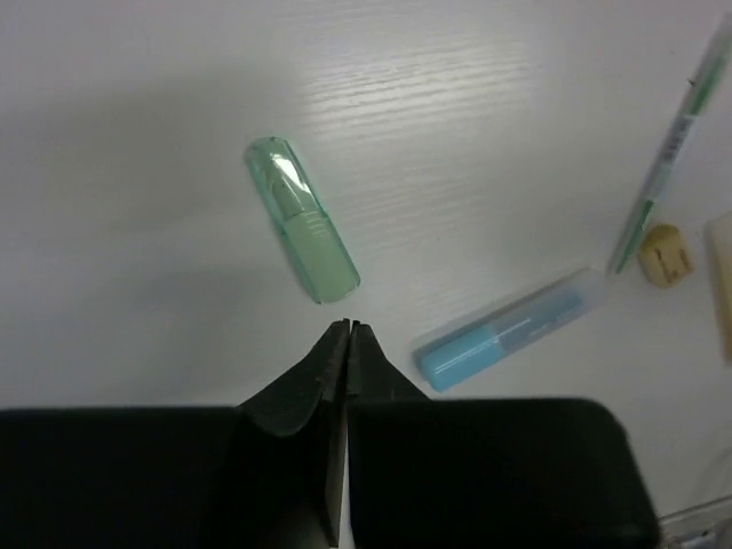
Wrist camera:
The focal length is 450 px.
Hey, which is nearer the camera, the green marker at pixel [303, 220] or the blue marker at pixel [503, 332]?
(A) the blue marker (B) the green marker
(B)

